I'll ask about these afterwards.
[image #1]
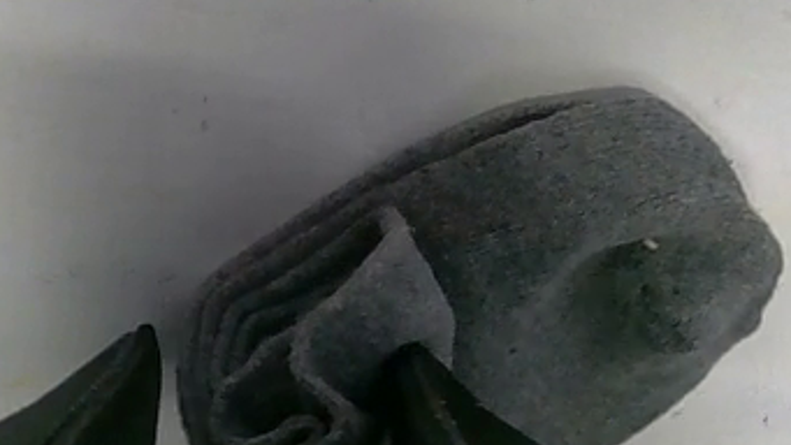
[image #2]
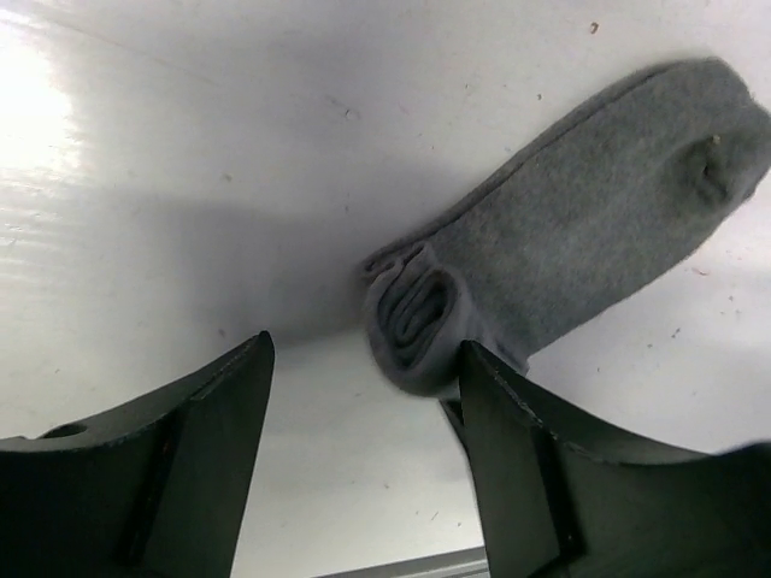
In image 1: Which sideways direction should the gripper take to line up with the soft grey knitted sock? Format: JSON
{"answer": "right"}
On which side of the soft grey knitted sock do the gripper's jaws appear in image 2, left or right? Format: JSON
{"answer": "left"}
